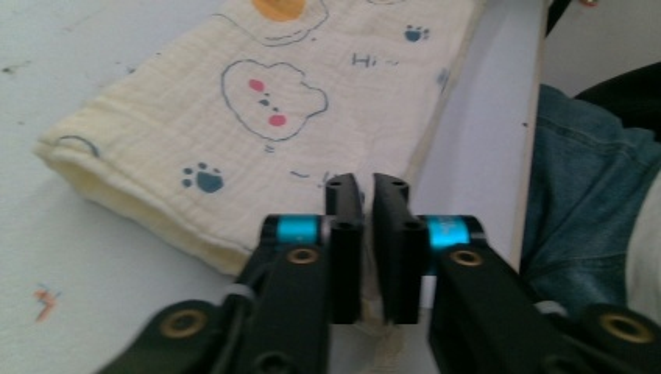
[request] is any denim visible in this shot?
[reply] Yes, on the right.
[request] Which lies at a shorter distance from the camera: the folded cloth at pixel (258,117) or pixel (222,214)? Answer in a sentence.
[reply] Looking at the folded cloth at pixel (258,117) and pixel (222,214), the camera sits closer to pixel (222,214).
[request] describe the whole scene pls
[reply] A pale cream-yellow cloth with cartoon faces and paw prints lies on a white surface, with a black gripper in the foreground. Part of someone in blue denim is visible on the right, beyond the table edge.
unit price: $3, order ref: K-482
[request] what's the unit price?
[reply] The unit price is $3.
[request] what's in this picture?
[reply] A black two-jaw gripper is over a pale yellow cloth with cartoon prints on a white table.
